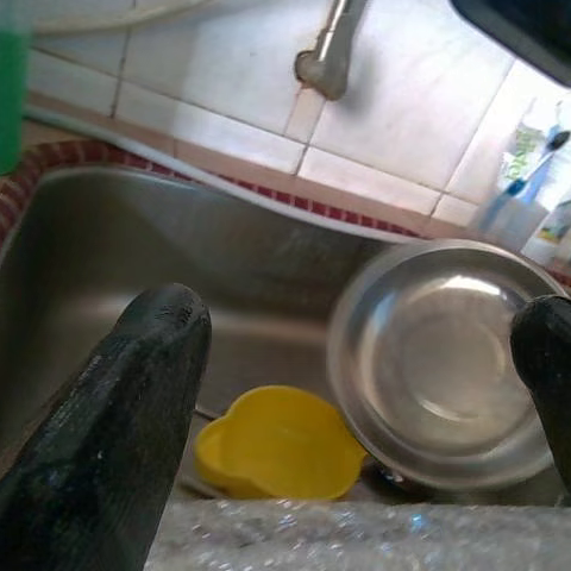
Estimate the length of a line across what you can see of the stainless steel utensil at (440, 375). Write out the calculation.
Actual span ~ 16.9 cm
Edges: (433, 487), (450, 241)
Span in the image = sqrt((450 - 433)**2 + (487 - 241)**2) = 247 px
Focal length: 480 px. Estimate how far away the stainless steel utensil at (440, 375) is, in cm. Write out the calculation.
Distance = focal length * actual span / span in the image = 480 * 16.9 / 247 = 32.8 cm
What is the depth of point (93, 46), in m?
0.404
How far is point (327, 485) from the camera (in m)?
0.334
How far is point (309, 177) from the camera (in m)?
0.532
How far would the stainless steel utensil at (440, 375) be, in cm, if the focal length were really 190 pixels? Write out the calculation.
Distance = focal length * actual span / span in the image = 190 * 16.9 / 247 = 13.0 cm
